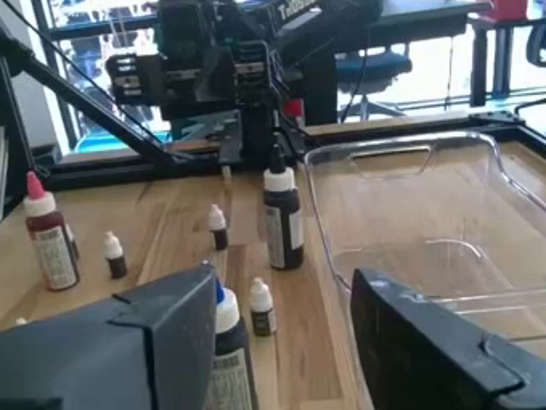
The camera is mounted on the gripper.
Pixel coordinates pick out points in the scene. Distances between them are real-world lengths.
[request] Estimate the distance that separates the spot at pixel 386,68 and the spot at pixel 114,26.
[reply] 1.799 m.
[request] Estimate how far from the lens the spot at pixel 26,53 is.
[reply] 0.685 m.
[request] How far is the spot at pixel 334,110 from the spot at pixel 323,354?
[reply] 0.751 m.
